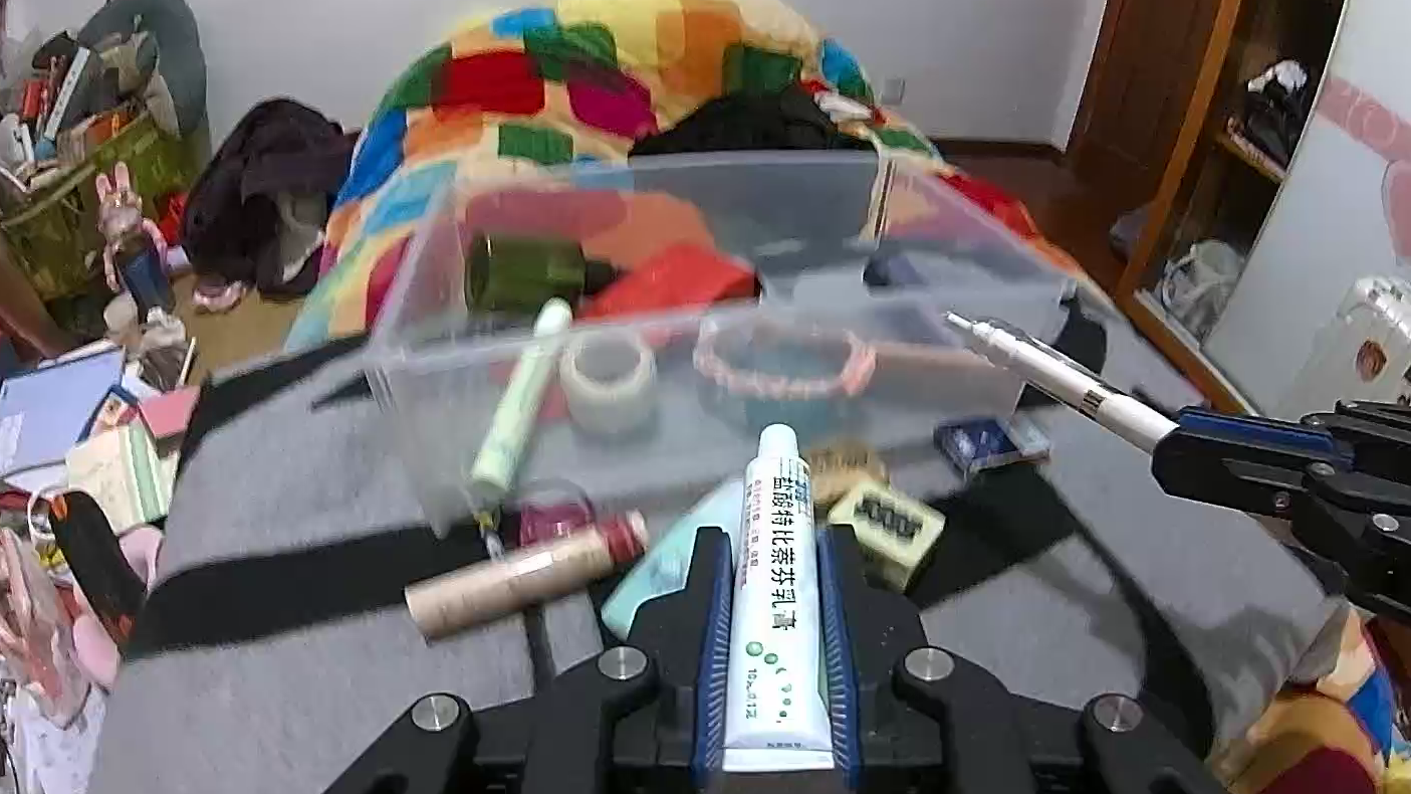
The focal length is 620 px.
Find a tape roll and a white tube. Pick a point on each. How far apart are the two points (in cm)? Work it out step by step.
Tape roll: pixel (608, 374), depth ≈ 18.4 cm
White tube: pixel (775, 728), depth ≈ 7.6 cm
Offset in the image plane ≈ 7.3 cm
Depth offset = 18.4 − 7.6 = 10.8 cm
Total distance = √(offset in the image plane² + depth offset²) = √(7.3² + 10.8²) = 13.0 cm
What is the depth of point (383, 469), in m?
0.211
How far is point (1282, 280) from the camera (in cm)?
101.6
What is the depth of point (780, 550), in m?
0.113
